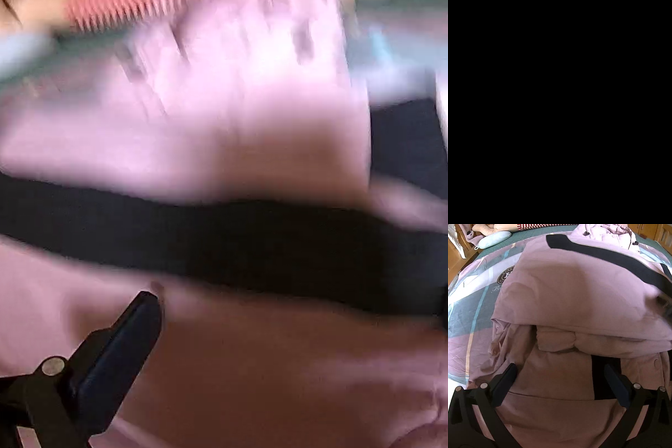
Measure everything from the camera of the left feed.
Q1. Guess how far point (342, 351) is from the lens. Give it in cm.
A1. The camera is 11.2 cm from point (342, 351).

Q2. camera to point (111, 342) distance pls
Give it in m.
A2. About 0.089 m.

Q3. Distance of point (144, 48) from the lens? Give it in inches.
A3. Its depth is about 12.5 in.

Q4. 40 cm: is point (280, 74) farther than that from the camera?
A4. no

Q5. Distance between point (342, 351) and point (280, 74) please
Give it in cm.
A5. Around 23.8 cm.

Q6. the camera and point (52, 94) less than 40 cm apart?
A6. no

